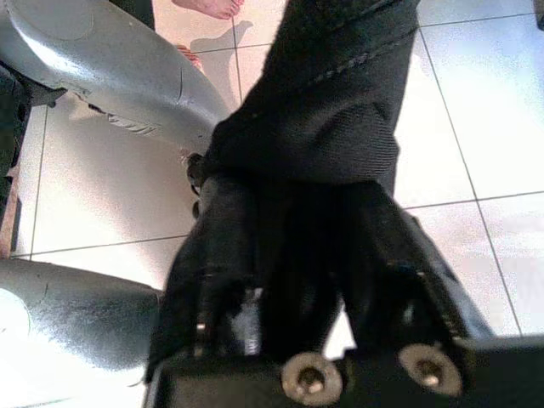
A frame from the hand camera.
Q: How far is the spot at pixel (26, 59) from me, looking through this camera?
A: ~0.251 meters
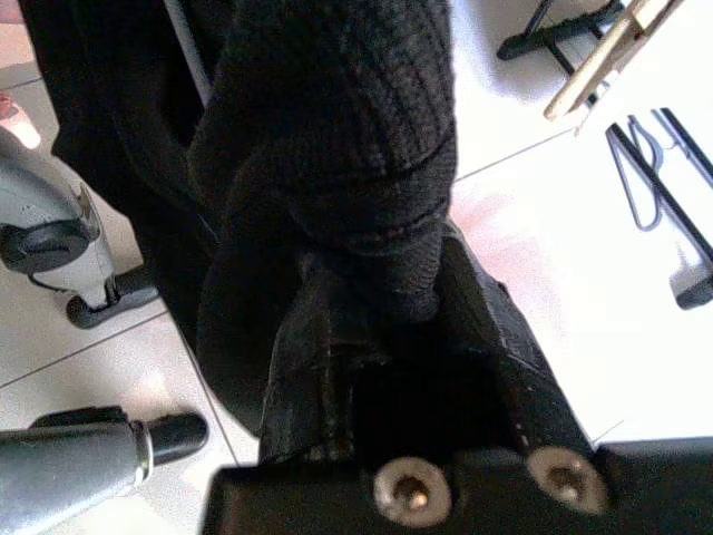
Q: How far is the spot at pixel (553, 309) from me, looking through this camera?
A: ~0.837 meters
